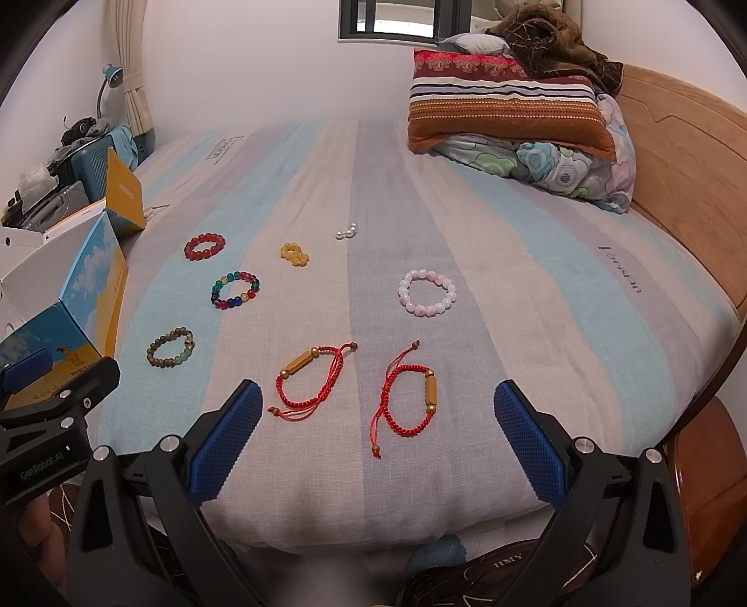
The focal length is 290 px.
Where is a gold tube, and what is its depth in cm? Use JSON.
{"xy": [307, 357], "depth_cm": 26.4}
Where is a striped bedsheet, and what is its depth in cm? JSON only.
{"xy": [579, 302], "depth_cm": 34.4}
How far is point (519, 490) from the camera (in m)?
0.184
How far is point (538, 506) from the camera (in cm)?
18.0
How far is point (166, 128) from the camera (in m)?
0.932
